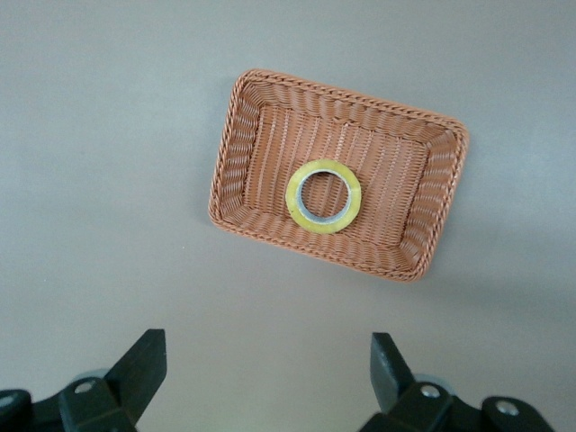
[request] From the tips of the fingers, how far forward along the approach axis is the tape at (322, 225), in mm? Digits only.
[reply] 395
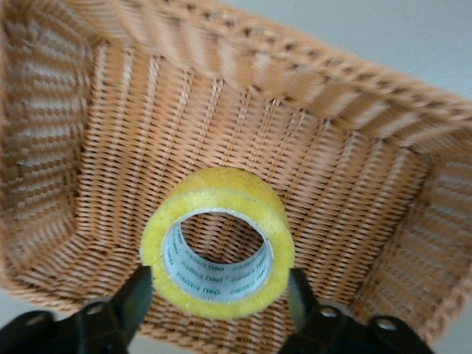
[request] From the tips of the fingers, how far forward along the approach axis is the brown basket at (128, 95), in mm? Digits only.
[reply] 70
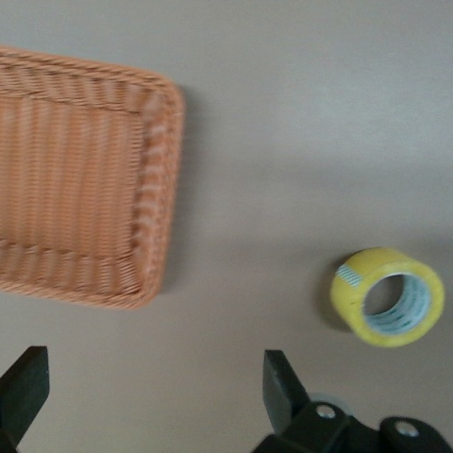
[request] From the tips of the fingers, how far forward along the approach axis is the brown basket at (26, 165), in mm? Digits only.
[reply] 267
